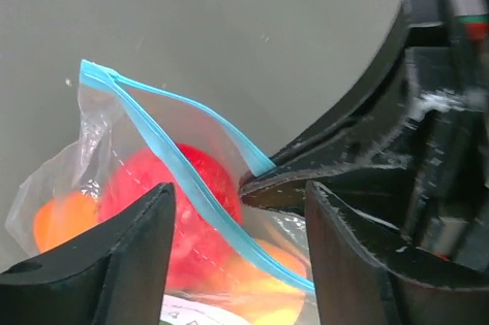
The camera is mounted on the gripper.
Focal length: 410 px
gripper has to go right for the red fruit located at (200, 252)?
no
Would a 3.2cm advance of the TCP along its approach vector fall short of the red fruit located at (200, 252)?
no
